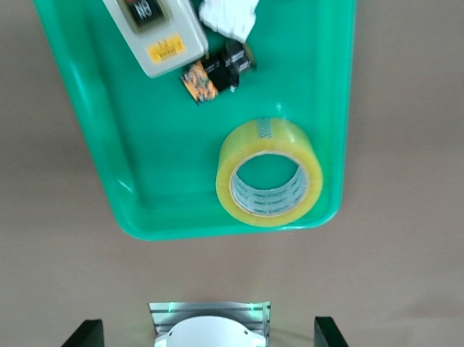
Check whether the end effector's approach axis comes within 3.6 cm of the tape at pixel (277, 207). -> no
What left-right shift would put the TCP in line with the green tray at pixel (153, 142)? [cm] -> Roughly 7.8 cm left for the green tray.
Find the gripper-frame vertical offset from the pointing axis to the green tray. [cm] -> I'd say 9.4 cm up.
